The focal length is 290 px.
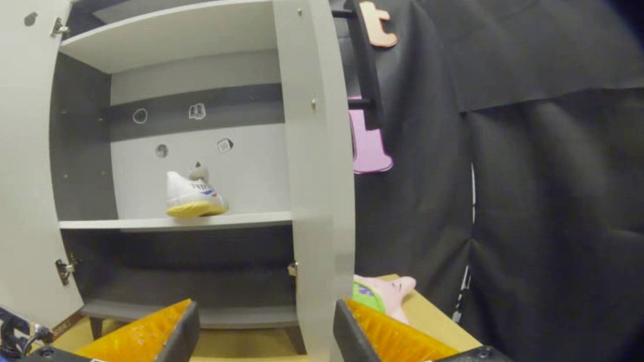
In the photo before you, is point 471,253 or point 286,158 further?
point 471,253

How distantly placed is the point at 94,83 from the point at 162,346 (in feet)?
2.483

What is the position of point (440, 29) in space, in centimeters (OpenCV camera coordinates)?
(56.7, -75.0, 97.4)

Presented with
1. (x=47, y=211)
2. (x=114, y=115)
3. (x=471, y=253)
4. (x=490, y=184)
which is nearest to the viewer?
(x=47, y=211)

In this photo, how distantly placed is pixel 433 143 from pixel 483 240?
49.7cm

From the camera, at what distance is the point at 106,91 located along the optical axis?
56.0 cm

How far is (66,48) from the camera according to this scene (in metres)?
0.336

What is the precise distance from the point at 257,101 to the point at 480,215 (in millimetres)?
969

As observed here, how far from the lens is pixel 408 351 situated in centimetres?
8.9

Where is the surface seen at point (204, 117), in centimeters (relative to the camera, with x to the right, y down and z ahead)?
(-29.2, -19.1, 65.1)

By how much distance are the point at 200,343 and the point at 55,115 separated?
2.112 feet

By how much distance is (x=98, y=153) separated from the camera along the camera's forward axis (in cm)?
53.6

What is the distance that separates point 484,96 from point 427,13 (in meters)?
0.542

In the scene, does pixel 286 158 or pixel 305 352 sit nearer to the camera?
pixel 305 352

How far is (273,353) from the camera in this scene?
44.6 centimetres

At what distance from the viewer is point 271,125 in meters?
0.679

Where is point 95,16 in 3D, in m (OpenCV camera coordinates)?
(-0.550, -0.527, 0.415)

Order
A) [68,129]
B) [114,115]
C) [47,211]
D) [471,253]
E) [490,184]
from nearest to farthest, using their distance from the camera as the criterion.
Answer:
[47,211]
[68,129]
[114,115]
[490,184]
[471,253]

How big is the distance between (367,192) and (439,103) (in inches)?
20.02

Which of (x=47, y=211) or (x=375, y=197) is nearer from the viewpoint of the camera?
(x=47, y=211)

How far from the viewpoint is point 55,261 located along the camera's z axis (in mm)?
314

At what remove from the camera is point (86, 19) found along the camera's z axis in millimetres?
379

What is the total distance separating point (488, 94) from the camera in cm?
85.0
